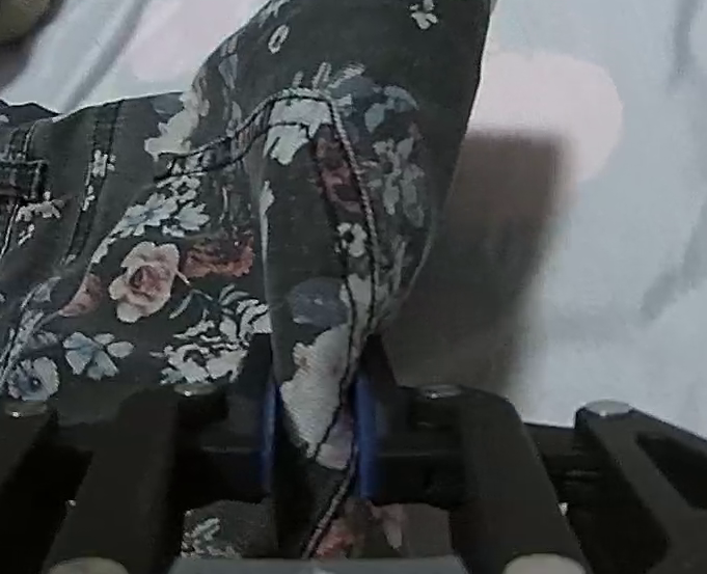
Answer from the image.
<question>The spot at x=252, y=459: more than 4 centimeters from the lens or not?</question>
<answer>Yes.</answer>
